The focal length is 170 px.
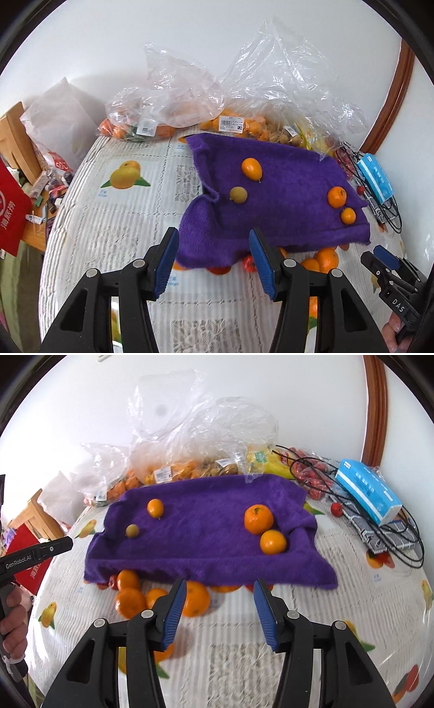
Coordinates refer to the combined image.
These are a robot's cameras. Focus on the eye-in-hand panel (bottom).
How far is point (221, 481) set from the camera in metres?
0.327

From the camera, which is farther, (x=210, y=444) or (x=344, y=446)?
(x=344, y=446)

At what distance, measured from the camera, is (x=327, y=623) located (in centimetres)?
14.9

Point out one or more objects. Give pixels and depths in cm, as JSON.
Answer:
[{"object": "purple towel", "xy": [206, 540], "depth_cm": 25.6}]

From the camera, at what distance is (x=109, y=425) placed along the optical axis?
0.359m

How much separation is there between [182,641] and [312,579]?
0.170m

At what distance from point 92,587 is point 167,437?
326mm

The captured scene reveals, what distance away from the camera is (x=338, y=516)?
0.856 feet

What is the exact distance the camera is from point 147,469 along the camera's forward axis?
37.7 cm

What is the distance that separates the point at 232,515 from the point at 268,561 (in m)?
0.130

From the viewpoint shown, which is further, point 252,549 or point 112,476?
point 112,476

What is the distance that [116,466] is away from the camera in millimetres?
289

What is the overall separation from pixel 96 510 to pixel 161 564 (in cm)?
37.2

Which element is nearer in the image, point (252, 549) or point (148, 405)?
point (252, 549)

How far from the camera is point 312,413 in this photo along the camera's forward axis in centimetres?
32.3

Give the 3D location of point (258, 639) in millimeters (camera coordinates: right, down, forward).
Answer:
(41, 107, 155)

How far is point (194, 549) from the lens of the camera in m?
0.246

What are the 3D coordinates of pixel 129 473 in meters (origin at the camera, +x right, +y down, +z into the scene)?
(-0.264, -0.196, 0.410)
